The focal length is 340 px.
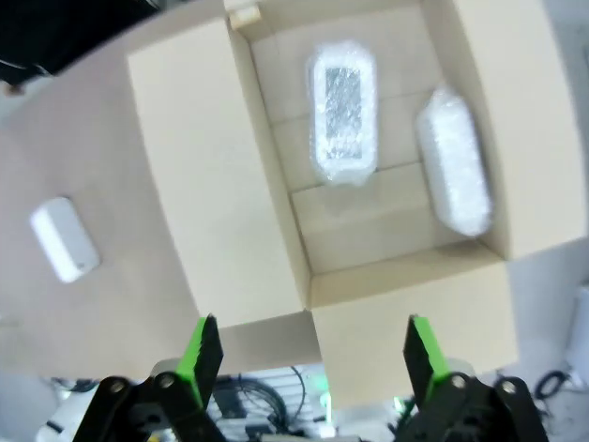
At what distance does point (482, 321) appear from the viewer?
357 millimetres

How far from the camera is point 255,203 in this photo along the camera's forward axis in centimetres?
36.0

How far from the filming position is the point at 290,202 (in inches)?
18.06

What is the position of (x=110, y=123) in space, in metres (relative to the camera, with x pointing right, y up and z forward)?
(-0.292, 0.156, 0.471)

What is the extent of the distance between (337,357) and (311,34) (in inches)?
16.28

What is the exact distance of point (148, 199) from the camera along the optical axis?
0.49m

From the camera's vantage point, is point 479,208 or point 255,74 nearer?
point 479,208

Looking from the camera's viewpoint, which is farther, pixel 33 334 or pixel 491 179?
pixel 33 334

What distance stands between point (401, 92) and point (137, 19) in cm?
56.5

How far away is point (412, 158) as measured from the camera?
0.44 metres

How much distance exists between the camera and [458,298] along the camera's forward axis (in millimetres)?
365

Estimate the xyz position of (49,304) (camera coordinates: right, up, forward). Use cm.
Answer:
(-51.9, -17.3, 57.3)

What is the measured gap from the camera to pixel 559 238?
12.96 inches

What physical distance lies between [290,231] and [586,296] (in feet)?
5.78

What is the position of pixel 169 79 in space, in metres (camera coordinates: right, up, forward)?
(-0.136, 0.155, 0.333)

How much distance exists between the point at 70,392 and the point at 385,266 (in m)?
0.96

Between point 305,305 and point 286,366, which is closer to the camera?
point 305,305

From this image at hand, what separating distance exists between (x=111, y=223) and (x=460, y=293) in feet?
1.73

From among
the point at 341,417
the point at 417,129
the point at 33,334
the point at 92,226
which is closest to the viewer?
the point at 417,129

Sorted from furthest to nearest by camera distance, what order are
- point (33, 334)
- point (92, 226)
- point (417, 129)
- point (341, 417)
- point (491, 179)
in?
point (33, 334) > point (341, 417) > point (92, 226) > point (417, 129) > point (491, 179)

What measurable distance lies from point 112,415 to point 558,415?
2611 millimetres

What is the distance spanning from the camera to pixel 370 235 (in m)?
0.46

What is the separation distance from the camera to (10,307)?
600 millimetres
